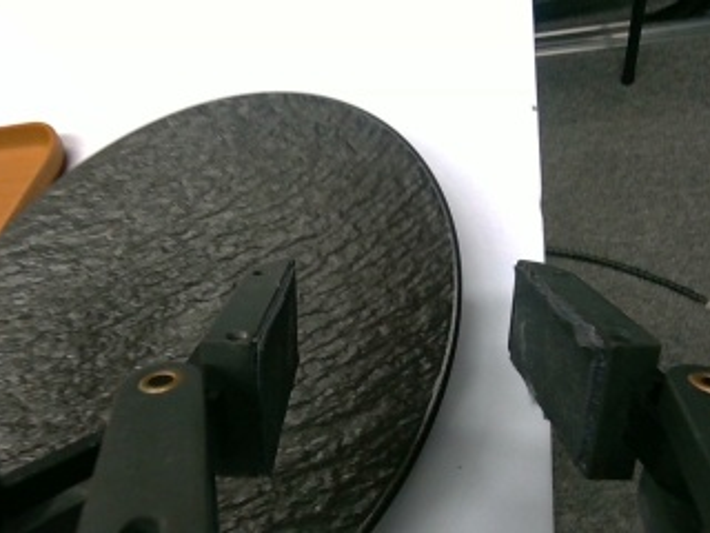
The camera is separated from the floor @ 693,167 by 34.3 inches.
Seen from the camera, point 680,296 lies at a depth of 29.8 inches.
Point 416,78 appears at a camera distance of 8.7 inches.
